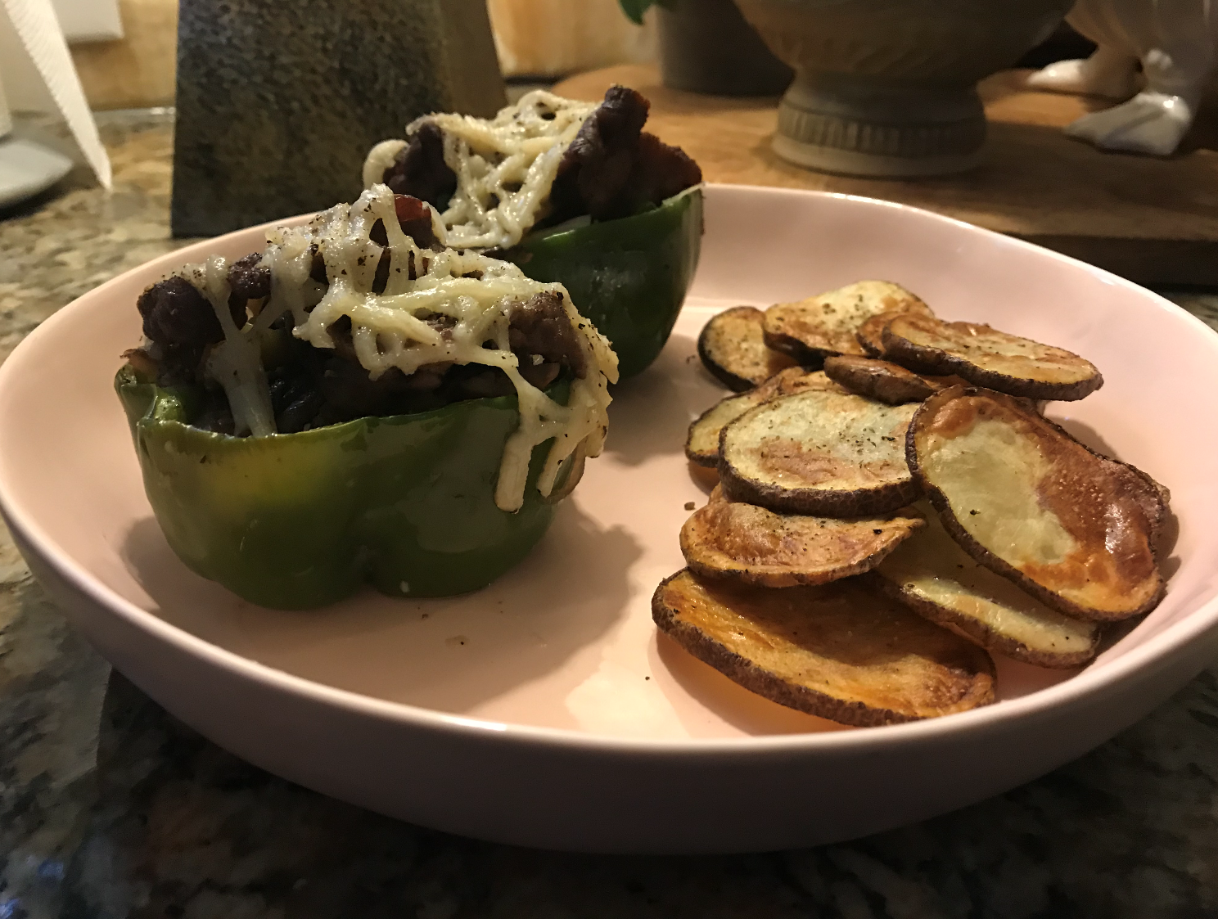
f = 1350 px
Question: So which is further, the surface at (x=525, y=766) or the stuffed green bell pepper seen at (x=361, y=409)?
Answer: The stuffed green bell pepper seen at (x=361, y=409).

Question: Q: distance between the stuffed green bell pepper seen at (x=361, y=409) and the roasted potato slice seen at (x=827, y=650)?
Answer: 98 mm or so.

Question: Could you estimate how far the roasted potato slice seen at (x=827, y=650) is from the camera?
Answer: Somewhere near 245 mm.

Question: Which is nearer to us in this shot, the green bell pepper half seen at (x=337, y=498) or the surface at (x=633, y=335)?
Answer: The green bell pepper half seen at (x=337, y=498) is nearer the lens.

